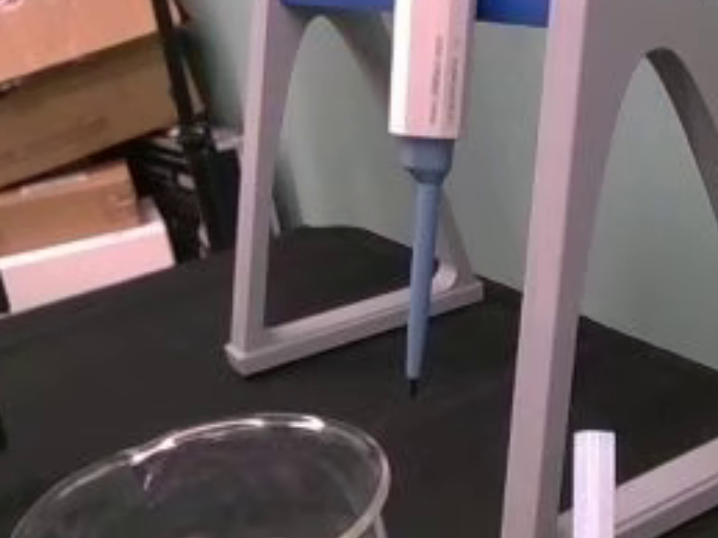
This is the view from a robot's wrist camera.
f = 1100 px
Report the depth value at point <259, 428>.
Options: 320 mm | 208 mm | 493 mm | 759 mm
320 mm
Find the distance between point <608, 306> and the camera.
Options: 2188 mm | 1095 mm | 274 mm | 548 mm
1095 mm
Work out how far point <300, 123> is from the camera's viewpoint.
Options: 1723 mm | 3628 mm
1723 mm
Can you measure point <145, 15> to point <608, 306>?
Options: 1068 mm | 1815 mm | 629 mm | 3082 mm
1068 mm
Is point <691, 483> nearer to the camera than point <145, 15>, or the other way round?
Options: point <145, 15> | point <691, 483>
point <691, 483>
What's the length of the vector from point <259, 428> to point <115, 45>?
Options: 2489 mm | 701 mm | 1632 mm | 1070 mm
1632 mm
